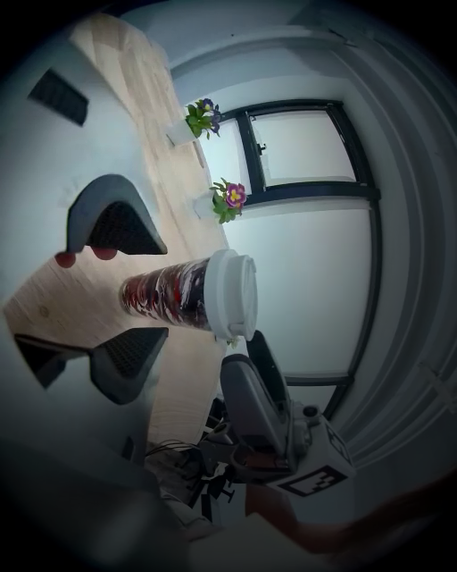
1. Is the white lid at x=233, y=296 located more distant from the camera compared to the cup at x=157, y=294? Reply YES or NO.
NO
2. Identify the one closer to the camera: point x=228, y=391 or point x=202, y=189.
I'd say point x=228, y=391.
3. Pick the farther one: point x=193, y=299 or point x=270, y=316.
That's point x=270, y=316.
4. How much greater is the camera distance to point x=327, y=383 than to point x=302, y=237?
142 mm.
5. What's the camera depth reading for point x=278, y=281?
The camera is 1031 mm from point x=278, y=281.
